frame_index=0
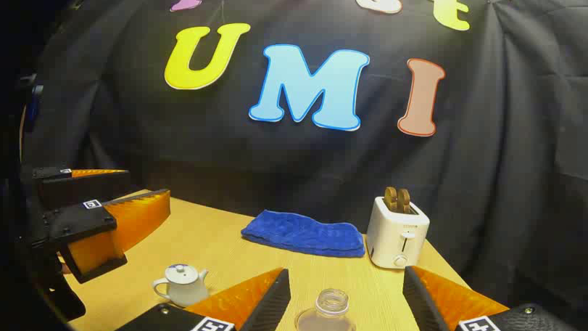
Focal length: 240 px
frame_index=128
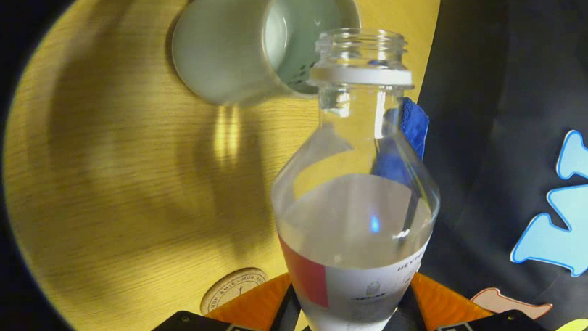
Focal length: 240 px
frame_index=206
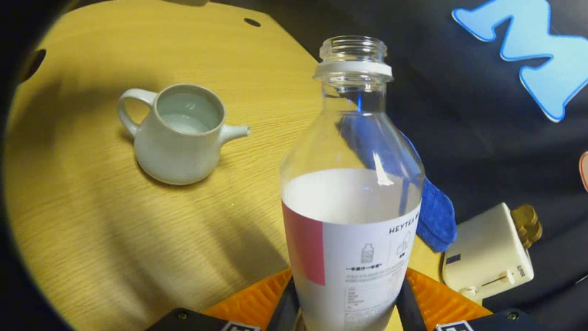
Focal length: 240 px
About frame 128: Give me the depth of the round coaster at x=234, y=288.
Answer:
About 19.6 centimetres.
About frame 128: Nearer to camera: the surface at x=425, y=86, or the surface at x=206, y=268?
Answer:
The surface at x=206, y=268.
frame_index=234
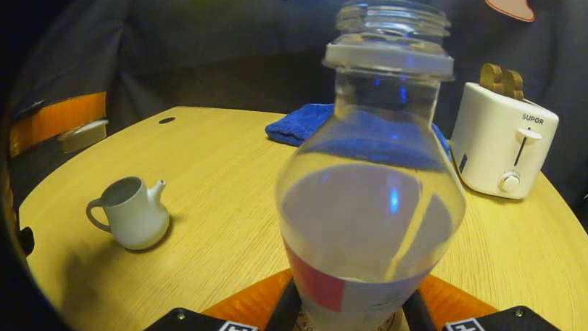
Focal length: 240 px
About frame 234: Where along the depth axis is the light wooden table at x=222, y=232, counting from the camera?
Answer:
About 23.5 centimetres.
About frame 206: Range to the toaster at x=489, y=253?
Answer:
About 22.9 centimetres.
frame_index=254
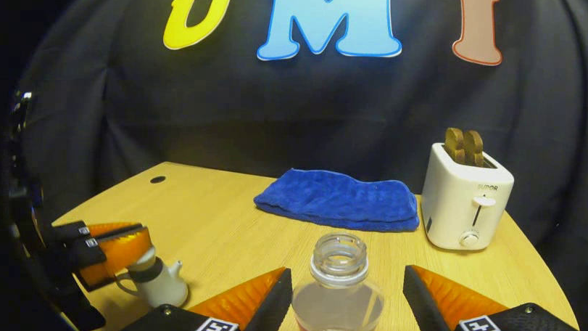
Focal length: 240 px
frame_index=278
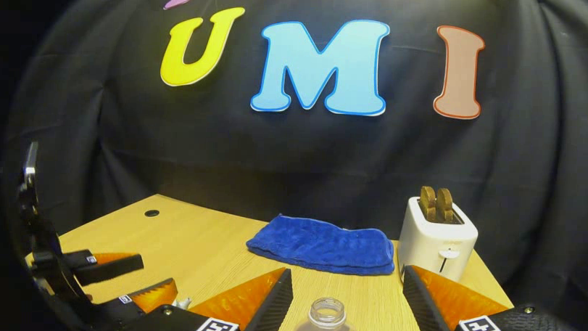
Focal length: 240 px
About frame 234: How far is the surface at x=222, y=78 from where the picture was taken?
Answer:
About 61.0 centimetres.
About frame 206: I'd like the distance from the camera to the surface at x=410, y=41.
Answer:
About 39.5 centimetres.
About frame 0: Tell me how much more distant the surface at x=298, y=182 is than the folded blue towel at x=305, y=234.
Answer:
About 11.8 centimetres.
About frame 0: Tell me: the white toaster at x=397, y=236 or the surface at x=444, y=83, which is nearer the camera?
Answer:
The white toaster at x=397, y=236.
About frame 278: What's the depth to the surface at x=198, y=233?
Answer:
About 57.3 centimetres.
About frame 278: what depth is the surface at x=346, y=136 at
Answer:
About 53.9 centimetres.
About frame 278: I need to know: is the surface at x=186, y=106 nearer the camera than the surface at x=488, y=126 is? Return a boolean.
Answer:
False
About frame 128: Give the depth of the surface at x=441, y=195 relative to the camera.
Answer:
About 41.4 centimetres.
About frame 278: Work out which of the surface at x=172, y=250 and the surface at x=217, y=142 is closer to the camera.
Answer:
The surface at x=172, y=250.
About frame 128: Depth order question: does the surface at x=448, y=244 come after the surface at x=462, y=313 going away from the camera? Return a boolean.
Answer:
True
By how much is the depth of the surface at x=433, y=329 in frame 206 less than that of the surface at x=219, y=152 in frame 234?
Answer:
35.7 centimetres.
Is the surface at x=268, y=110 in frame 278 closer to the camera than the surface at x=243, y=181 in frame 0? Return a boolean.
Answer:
True
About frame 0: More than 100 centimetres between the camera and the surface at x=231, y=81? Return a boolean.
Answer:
False
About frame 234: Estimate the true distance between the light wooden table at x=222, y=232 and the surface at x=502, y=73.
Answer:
About 44.5 centimetres.
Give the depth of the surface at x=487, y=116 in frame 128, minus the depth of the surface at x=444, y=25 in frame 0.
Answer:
-25.0 centimetres.
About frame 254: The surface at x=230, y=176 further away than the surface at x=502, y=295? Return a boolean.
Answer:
True
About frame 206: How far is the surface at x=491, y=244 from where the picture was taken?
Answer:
About 23.9 centimetres.
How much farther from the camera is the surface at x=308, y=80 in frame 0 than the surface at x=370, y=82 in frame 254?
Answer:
22.2 centimetres.
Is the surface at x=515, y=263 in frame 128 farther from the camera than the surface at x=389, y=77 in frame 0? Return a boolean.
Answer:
False
